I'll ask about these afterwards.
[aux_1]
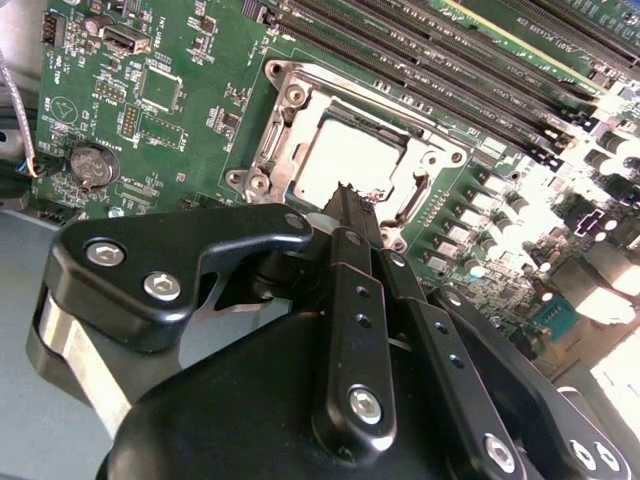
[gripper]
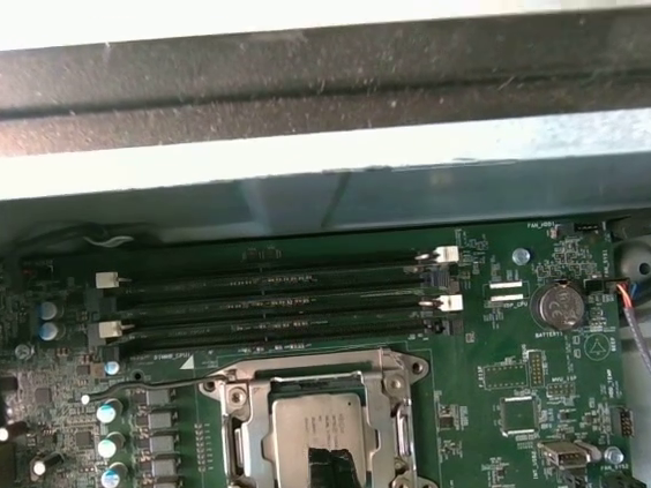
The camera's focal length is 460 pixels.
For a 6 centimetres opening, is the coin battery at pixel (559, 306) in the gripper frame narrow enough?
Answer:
yep
